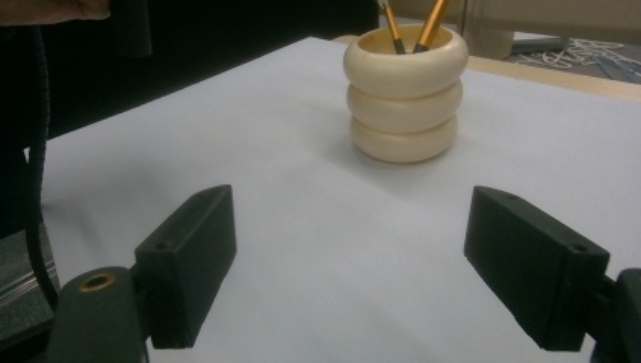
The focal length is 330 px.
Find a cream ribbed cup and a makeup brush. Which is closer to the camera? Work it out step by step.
Cream ribbed cup: at (405, 86), depth ~ 24.9 cm
Makeup brush: at (434, 17), depth ~ 27.7 cm
Comparison: 24.9 < 27.7
Closer: cream ribbed cup
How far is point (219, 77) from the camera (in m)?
0.54
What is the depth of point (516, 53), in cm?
192.8
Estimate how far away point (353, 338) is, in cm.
18.6
